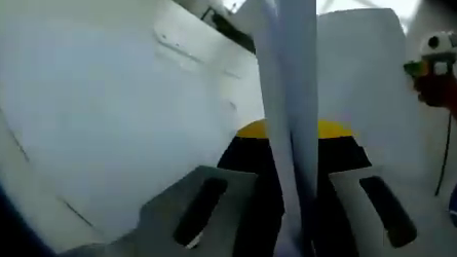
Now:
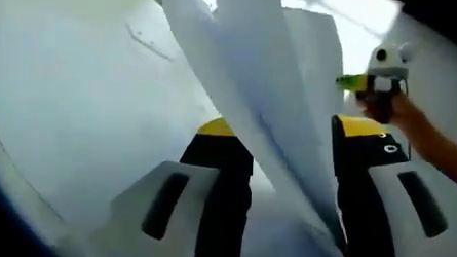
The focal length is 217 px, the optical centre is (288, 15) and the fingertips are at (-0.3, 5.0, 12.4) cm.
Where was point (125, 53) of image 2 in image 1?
[151, 58]
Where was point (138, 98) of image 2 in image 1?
[167, 102]
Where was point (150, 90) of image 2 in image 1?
[179, 94]
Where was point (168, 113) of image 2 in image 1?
[199, 116]
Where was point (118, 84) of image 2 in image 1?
[146, 90]
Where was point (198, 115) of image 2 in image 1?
[229, 117]
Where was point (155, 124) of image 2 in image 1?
[185, 129]
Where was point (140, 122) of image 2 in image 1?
[169, 128]
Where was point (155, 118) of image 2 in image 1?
[185, 122]
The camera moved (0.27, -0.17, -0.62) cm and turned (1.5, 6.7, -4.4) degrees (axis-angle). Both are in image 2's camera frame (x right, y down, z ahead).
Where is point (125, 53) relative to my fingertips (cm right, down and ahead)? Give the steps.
Match in image 1: (151, 58)
Lens distortion: too large to triangulate
Depth: about 22.8 cm
Right of the camera: about -22.0 cm
Down from the camera: about 5.2 cm
From the fingertips = (right, down, depth) - fingertips = (-22.0, 5.2, 22.8) - (-0.3, 5.0, 12.4) = (-21.7, 0.2, 10.4) cm
Between the fingers? no
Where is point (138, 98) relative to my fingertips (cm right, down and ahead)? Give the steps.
Match in image 1: (167, 102)
Lens distortion: too large to triangulate
Depth: about 17.3 cm
Right of the camera: about -15.7 cm
Down from the camera: about 8.6 cm
From the fingertips = (right, down, depth) - fingertips = (-15.7, 8.6, 17.3) - (-0.3, 5.0, 12.4) = (-15.4, 3.6, 4.9) cm
Between the fingers? no
